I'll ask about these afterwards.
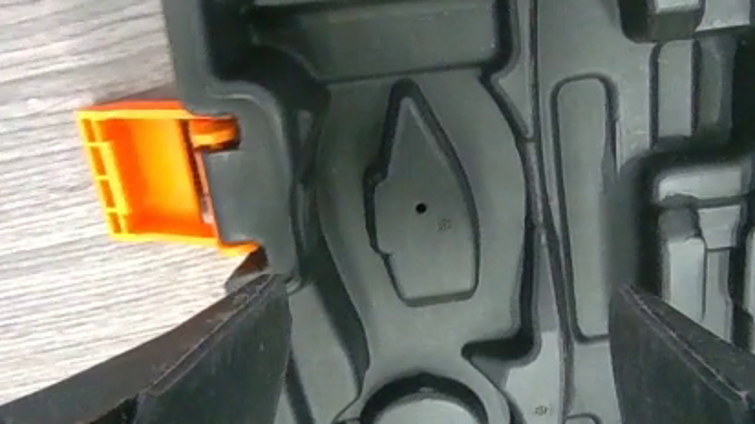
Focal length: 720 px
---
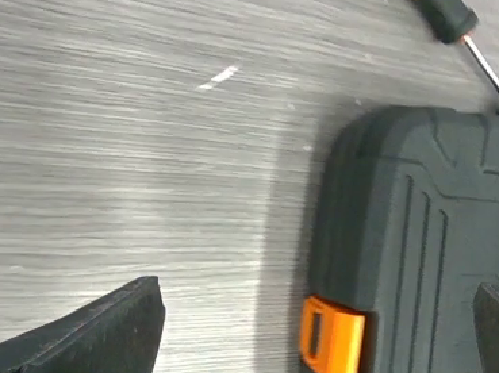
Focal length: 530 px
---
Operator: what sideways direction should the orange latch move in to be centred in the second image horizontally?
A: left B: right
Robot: A
